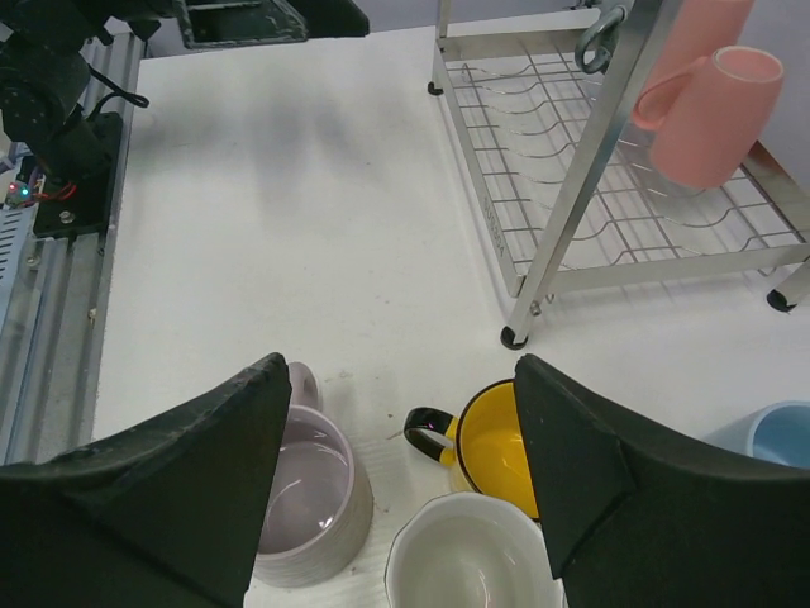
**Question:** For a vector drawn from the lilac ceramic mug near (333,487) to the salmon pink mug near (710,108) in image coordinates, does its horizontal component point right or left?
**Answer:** Right.

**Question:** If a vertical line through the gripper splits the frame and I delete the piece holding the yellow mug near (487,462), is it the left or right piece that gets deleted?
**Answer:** Right.

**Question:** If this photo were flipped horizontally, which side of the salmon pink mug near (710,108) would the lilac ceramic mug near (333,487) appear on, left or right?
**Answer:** Right.

